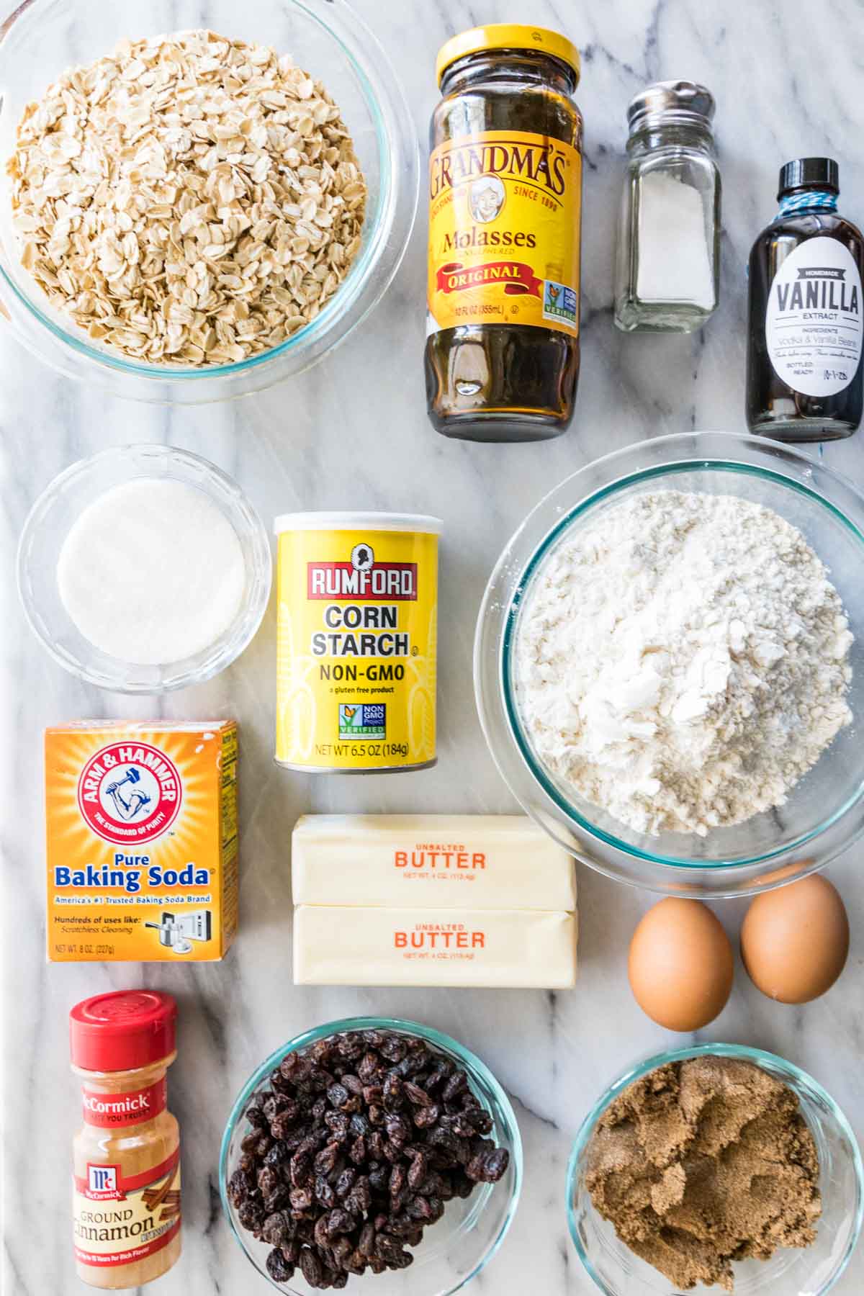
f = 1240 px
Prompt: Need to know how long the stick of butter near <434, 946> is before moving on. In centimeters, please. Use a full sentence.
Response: From one end to the other, the stick of butter near <434, 946> is roughly 11.9 cm.

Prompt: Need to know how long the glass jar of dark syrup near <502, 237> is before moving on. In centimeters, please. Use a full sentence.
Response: From one end to the other, the glass jar of dark syrup near <502, 237> is roughly 16.4 cm.

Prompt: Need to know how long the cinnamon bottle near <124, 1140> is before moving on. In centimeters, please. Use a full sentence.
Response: From one end to the other, the cinnamon bottle near <124, 1140> is roughly 12.5 cm.

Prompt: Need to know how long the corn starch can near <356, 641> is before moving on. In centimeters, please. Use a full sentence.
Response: From one end to the other, the corn starch can near <356, 641> is roughly 10.5 cm.

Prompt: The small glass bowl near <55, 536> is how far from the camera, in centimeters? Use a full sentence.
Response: The small glass bowl near <55, 536> is at a depth of 54.3 cm.

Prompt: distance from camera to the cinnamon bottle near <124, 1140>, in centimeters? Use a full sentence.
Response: The distance between the camera and the cinnamon bottle near <124, 1140> comes out to 52.8 cm.

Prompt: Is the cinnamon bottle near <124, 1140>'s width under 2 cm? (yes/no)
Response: No

